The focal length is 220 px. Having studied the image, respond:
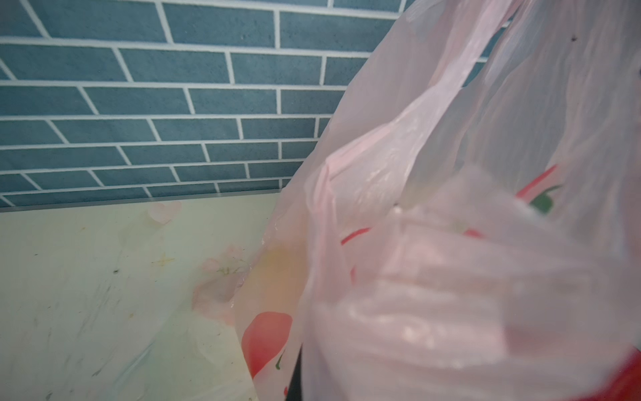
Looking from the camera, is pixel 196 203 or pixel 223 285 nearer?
pixel 223 285

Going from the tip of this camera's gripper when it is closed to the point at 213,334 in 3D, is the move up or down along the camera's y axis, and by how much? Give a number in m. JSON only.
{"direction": "down", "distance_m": 0.086}

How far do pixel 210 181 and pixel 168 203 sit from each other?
80mm

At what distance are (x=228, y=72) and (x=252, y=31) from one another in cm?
5.6

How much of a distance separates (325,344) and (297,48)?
12.64 inches

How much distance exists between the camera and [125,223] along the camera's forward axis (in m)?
0.371

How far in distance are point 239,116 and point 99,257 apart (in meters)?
0.288

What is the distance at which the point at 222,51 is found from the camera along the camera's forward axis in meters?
0.281

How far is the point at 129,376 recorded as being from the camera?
0.256m

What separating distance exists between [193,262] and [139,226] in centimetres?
11.8

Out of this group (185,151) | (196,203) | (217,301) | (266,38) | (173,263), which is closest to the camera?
(266,38)

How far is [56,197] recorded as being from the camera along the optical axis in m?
0.395

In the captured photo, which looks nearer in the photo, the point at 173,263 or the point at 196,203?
the point at 173,263

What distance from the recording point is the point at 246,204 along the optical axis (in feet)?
1.363

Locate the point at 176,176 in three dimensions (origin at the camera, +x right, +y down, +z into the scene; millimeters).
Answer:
(-247, -73, 408)

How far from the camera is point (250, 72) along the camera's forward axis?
304mm

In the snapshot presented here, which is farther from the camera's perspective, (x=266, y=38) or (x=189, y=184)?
(x=189, y=184)

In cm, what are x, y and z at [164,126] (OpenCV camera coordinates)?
(-22.3, -13.0, 33.8)

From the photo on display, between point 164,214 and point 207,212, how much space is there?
2.74 inches

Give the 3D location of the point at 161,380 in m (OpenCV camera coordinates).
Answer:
(-0.171, 0.171, 0.256)

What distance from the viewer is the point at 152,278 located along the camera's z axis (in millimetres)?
324

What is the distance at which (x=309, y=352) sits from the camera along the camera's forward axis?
0.274 feet

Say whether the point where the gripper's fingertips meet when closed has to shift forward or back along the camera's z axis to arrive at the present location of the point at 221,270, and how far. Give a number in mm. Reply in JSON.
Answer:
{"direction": "forward", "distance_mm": 245}

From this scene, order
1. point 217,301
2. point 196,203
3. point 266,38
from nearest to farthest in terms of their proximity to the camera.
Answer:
point 266,38 < point 217,301 < point 196,203

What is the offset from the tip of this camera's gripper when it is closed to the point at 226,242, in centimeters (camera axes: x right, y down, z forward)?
(-13.8, -1.5, 27.3)

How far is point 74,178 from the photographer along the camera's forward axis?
1.232ft

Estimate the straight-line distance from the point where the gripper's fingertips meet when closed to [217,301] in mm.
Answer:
260
